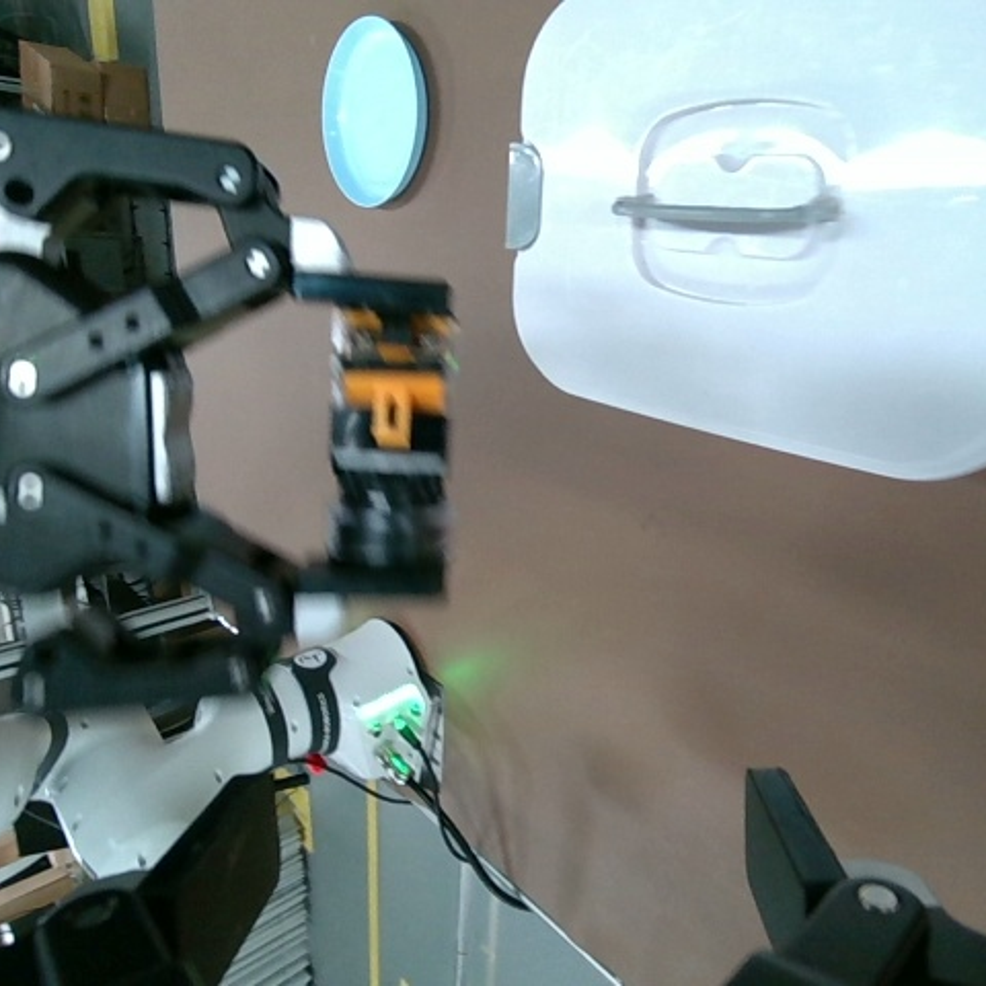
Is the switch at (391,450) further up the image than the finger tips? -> Yes.
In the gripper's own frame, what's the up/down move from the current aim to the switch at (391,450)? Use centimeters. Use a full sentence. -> In the gripper's frame, the switch at (391,450)'s up/down displacement from the approach line is 6.6 centimeters up.
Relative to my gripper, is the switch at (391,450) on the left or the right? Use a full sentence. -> The lateral correction needed for the switch at (391,450) is to the left.
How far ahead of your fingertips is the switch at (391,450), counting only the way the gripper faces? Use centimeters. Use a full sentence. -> Measured along the approach axis, the fingertips are short of the switch at (391,450) by 5.2 centimeters.
